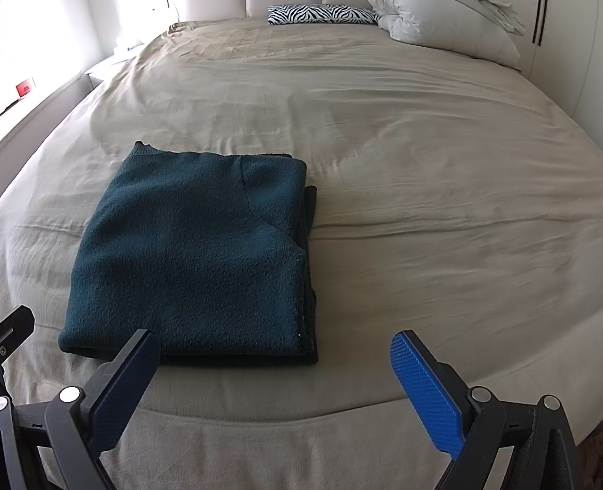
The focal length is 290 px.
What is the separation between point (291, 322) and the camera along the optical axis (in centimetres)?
19.1

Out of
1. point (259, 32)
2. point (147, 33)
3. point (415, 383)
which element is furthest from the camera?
point (147, 33)

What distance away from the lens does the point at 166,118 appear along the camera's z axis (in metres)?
0.482

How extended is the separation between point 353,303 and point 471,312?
119 mm

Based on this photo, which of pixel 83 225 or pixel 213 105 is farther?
pixel 213 105

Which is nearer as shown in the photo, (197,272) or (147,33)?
(197,272)

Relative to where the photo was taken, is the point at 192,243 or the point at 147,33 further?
the point at 147,33

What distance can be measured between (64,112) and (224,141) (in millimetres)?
1668

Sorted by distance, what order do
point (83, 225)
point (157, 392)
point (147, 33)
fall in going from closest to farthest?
point (157, 392) < point (83, 225) < point (147, 33)

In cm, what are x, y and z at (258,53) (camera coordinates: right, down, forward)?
(-12.4, -61.4, 78.6)

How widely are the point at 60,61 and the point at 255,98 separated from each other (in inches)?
85.42

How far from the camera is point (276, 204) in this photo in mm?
276

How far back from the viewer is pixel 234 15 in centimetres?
140.6

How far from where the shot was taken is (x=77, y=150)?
0.435m

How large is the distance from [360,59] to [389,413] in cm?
85.3

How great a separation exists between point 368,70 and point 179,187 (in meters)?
0.620

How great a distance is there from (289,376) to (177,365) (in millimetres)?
93

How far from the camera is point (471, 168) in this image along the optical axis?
382 millimetres

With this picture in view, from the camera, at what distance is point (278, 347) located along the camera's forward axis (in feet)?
0.608

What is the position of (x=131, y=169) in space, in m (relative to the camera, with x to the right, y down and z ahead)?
(-0.215, -0.098, 0.319)

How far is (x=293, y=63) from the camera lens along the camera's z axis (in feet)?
2.243

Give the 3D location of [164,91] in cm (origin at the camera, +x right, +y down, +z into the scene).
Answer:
(-32.7, -38.1, 58.9)

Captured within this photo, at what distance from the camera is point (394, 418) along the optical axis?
0.613 feet
